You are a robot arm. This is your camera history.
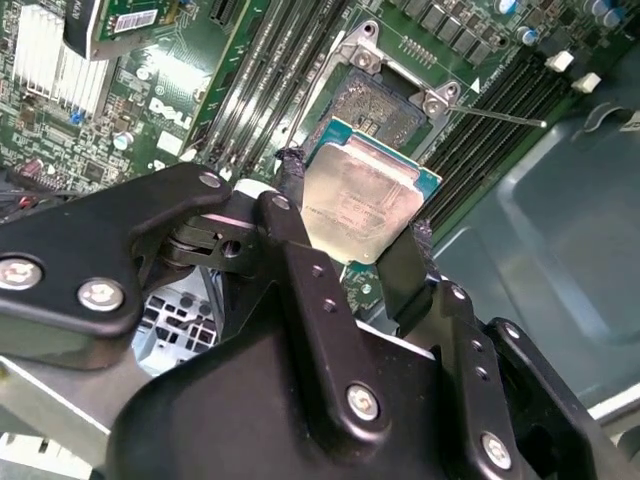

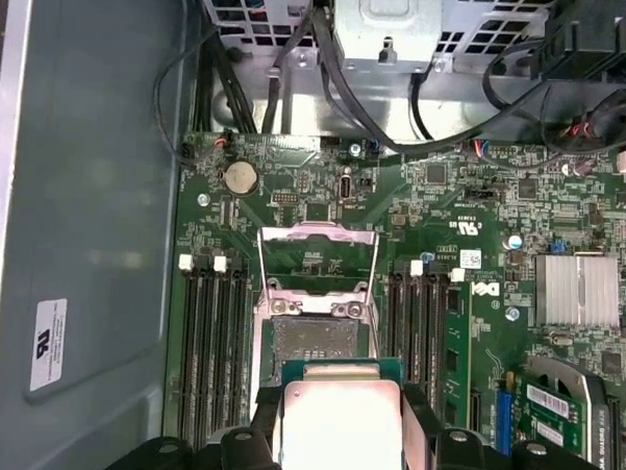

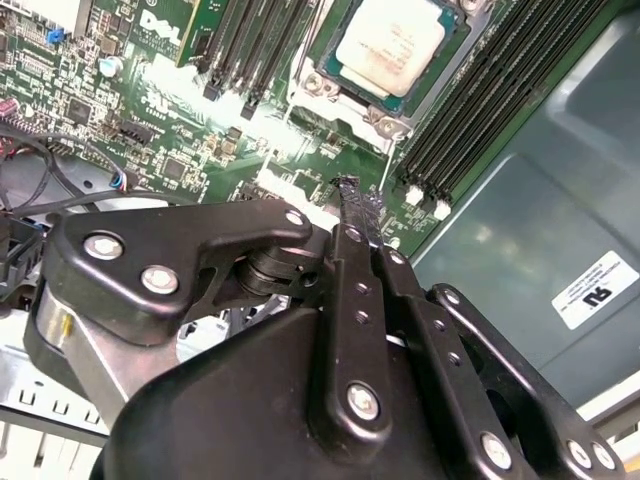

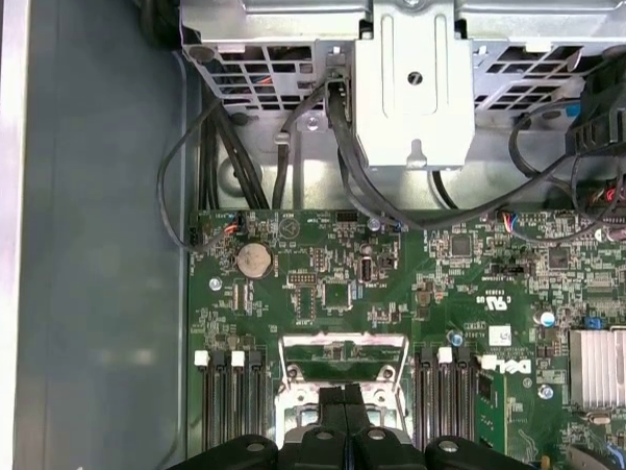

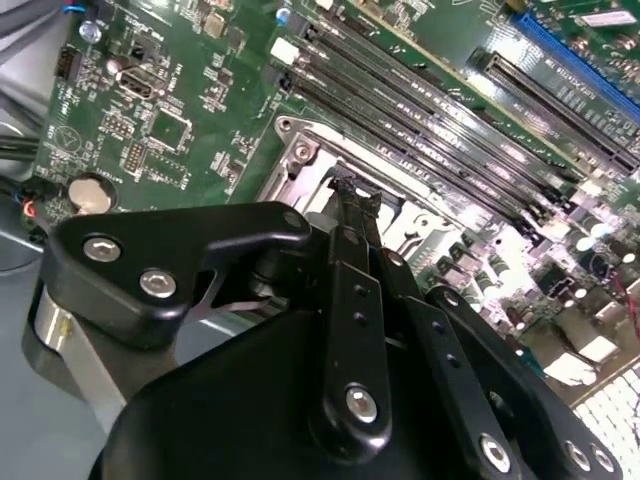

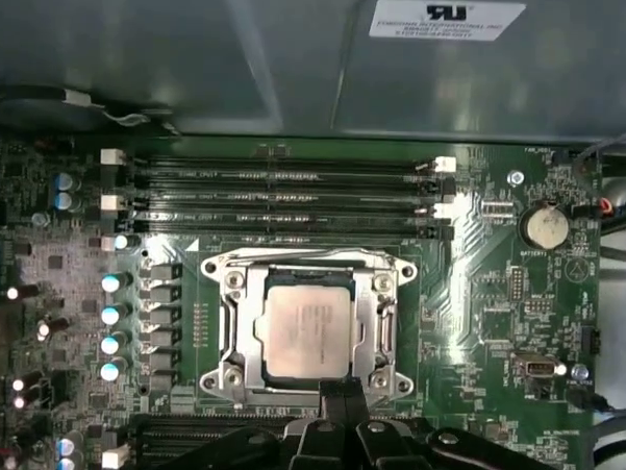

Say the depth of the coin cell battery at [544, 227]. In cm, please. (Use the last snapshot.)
19.4 cm.

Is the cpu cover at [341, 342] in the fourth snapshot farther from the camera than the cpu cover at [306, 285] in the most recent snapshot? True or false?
True.

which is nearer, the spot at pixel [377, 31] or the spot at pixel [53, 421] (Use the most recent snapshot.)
The spot at pixel [377, 31].

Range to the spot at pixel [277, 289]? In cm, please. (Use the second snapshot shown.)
25.2 cm.

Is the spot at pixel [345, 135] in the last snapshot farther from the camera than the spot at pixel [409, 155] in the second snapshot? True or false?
False.

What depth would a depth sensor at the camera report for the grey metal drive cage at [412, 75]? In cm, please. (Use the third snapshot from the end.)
16.9 cm.

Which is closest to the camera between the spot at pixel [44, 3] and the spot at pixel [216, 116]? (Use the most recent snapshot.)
The spot at pixel [44, 3].

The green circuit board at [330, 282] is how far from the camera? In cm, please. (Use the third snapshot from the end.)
24.5 cm.

